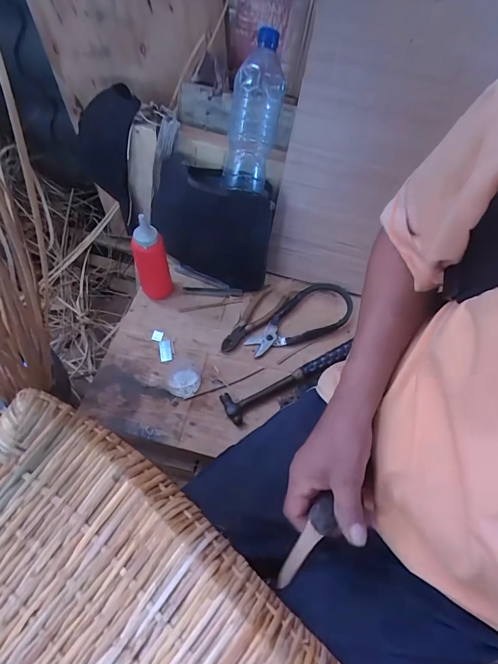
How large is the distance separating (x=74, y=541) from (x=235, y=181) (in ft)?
1.726

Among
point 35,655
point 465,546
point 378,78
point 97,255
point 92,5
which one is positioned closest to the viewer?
point 465,546

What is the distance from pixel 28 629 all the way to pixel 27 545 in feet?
0.246

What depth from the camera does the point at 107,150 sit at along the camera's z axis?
0.657 metres

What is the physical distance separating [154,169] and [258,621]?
0.663 meters

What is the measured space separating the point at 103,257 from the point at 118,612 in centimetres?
100.1

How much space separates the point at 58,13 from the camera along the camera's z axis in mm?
693

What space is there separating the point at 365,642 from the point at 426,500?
0.542ft

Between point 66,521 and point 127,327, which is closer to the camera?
point 66,521

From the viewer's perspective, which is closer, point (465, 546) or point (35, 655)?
point (465, 546)

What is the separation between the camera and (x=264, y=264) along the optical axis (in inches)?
27.74

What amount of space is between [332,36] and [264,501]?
63.1cm

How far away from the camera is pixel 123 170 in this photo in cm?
67.2

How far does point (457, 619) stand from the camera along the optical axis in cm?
34.0

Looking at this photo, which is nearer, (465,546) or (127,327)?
(465,546)

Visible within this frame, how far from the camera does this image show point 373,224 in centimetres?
62.5

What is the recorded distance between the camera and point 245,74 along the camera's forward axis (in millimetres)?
529

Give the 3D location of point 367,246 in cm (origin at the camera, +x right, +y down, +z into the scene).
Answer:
(21.6, -15.6, 65.4)

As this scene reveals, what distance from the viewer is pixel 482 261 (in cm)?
25.9

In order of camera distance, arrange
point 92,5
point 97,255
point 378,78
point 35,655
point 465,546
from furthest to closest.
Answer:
point 97,255 > point 92,5 > point 378,78 > point 35,655 > point 465,546

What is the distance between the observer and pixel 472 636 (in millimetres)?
336

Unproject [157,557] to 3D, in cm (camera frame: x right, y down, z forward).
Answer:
(-8.7, 21.3, 33.9)

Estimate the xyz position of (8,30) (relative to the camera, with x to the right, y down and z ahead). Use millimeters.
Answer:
(-543, -682, 809)
